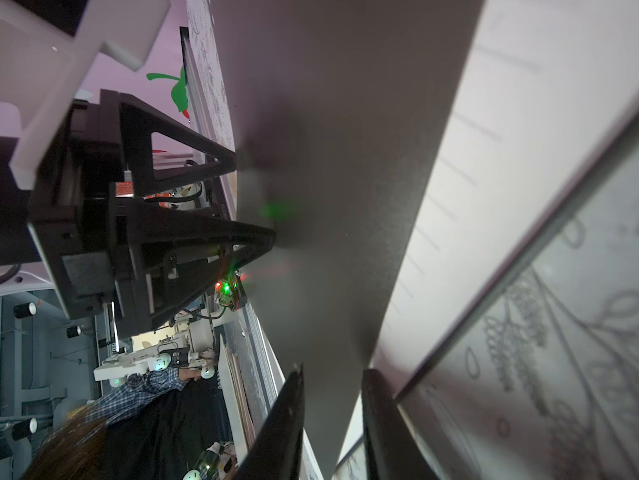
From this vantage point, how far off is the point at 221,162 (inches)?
It's roughly 8.2 inches from the lens.
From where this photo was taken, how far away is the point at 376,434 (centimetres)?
Roughly 6.9 centimetres from the viewpoint.
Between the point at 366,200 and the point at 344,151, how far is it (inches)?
My estimate is 0.6 inches.
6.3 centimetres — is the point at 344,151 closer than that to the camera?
Nope
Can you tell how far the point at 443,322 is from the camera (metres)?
Approximately 0.067 metres.
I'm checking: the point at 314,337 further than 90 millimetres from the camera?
Yep
